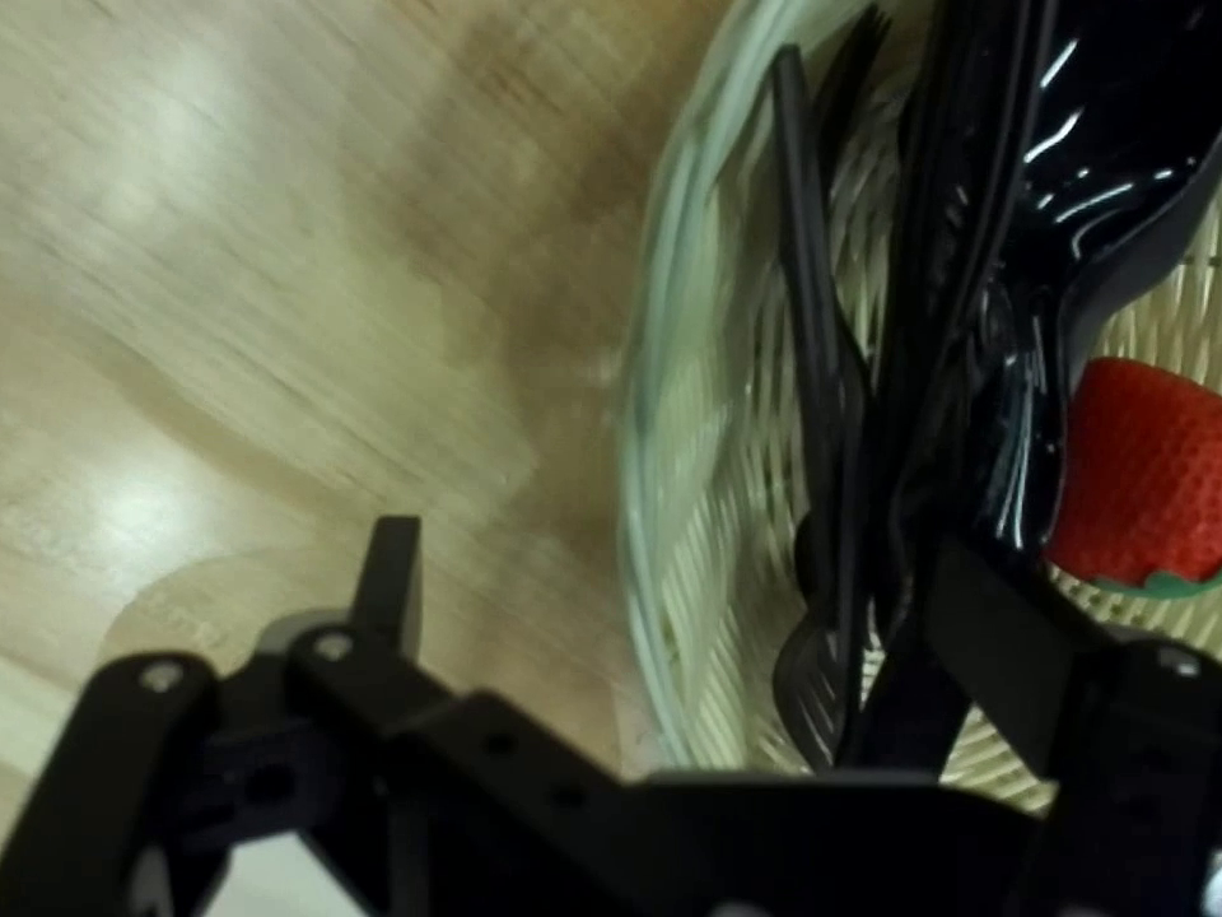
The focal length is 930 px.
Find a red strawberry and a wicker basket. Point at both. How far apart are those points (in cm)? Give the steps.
Red strawberry: pixel (1171, 473), depth ≈ 17.5 cm
Wicker basket: pixel (643, 510), depth ≈ 16.8 cm
Difference in the image plane ≈ 10.0 cm
Depth difference = 17.5 - 16.8 = 0.7 cm
Straight-line distance = sqrt(difference in the image plane^2 + depth difference^2) = sqrt(10.0^2 + 0.7^2) = 10.0 cm
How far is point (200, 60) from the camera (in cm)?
16.6
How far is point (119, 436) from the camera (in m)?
0.191
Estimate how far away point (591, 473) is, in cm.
20.9
